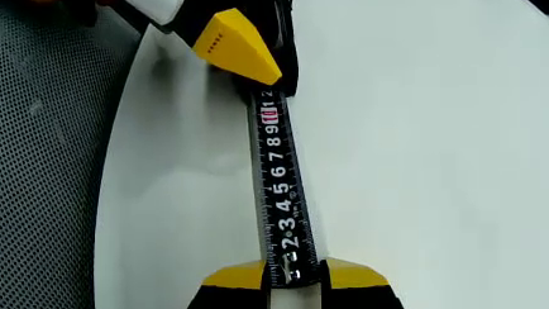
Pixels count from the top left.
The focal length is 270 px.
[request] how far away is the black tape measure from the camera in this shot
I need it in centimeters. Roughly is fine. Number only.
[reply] 11
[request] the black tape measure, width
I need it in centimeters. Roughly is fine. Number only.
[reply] 2
